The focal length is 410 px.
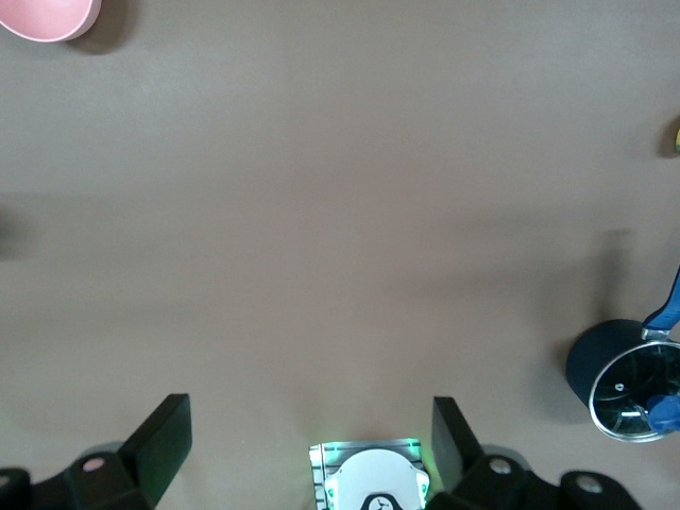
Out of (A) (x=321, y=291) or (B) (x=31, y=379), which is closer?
(A) (x=321, y=291)

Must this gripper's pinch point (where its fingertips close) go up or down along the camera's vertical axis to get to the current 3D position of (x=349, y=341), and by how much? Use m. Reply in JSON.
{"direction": "down", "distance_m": 0.077}

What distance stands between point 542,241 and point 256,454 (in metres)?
0.601

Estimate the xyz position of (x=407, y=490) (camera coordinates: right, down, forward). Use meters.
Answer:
(0.105, 0.381, 0.665)

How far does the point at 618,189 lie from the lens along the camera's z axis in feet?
1.934

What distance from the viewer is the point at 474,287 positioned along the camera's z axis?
0.635 metres

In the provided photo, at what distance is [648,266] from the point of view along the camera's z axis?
2.054 ft

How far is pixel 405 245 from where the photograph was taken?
0.613 m

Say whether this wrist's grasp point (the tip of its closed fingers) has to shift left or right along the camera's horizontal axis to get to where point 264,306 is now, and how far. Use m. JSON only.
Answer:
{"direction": "left", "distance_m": 0.112}

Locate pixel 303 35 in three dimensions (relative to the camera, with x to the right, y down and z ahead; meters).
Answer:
(-0.051, -0.284, 0.525)

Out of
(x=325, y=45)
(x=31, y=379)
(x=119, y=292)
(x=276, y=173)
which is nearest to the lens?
(x=325, y=45)

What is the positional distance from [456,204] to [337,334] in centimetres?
27.1

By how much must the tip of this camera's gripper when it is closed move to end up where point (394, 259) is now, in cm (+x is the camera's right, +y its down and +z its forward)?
(8.9, -5.5, 45.6)

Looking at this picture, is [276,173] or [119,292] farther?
[119,292]

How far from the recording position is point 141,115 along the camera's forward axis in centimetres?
55.5

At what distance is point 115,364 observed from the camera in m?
0.674

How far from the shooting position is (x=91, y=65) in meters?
0.535

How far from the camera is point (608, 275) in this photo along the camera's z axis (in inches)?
24.82

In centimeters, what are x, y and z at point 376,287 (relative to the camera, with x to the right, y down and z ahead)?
(5.2, 4.7, 63.3)

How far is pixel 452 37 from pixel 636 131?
11.44 inches

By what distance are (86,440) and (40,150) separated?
49.9cm

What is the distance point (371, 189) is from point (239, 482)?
586 mm

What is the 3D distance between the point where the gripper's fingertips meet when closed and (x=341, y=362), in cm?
52.4

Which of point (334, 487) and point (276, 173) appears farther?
point (334, 487)

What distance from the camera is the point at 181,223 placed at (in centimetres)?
60.1

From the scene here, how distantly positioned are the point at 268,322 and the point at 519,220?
0.411 meters

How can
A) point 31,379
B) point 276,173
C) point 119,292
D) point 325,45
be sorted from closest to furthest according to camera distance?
point 325,45
point 276,173
point 119,292
point 31,379
